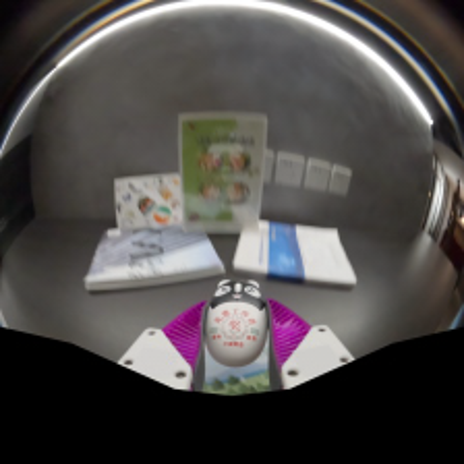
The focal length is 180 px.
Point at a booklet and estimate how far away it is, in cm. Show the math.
Location: (220, 156)
Edge pixels: (181, 171), (262, 171)
Size in pixels = 262 - 181 = 81 px
Actual size ~ 20.5 cm
Depth = focal length * actual size / size in pixels = 180 * 20.5 / 81 = 45.6 cm
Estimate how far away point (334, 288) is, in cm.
35.1
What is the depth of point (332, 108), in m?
0.415
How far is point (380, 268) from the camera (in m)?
0.415
